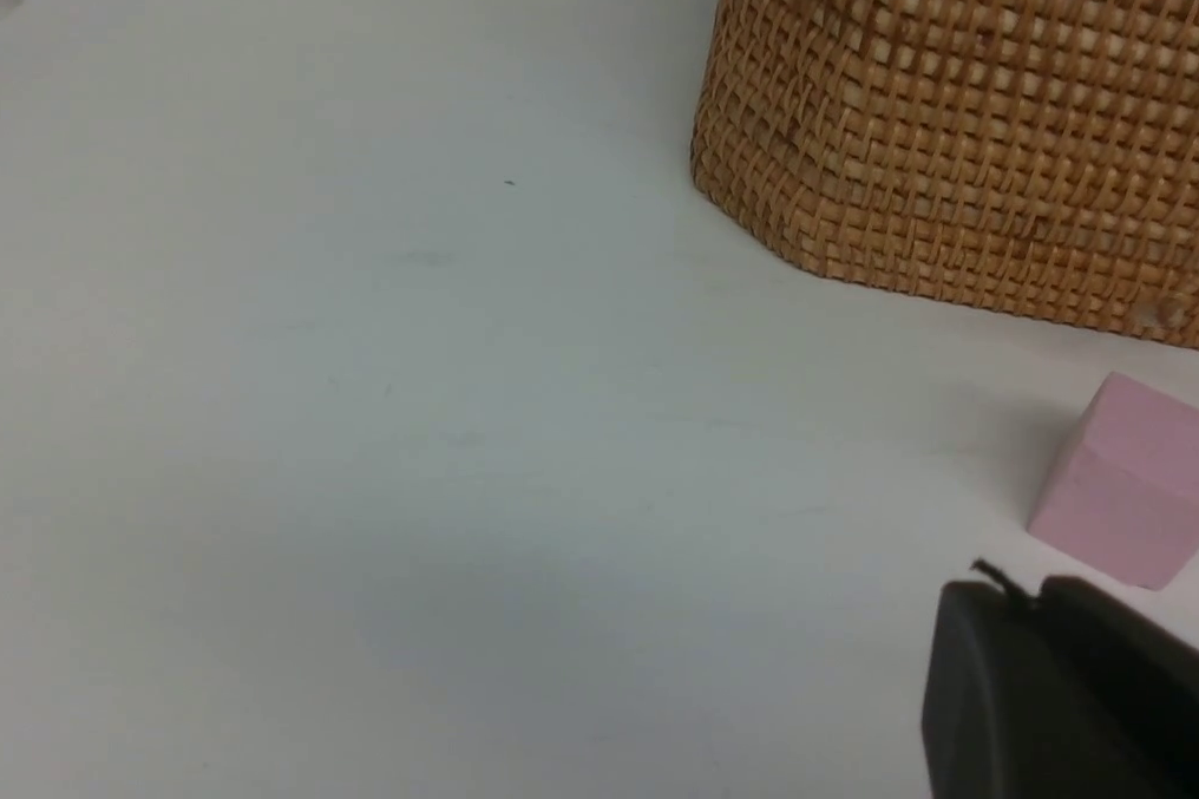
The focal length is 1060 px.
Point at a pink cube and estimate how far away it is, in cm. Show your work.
Pixel: (1141, 478)
Opposite edges: (1098, 569), (1182, 403)
Size in pixels = sqrt((1182 - 1098)^2 + (569 - 403)^2) = 186 px
Actual size: about 4.7 cm
Depth = focal length * actual size / size in pixels = 1060 * 4.7 / 186 = 26.8 cm
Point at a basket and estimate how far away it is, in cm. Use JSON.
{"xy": [1026, 133], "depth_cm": 30.1}
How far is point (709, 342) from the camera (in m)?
0.312
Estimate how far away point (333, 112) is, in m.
0.366
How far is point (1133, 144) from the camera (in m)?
0.298
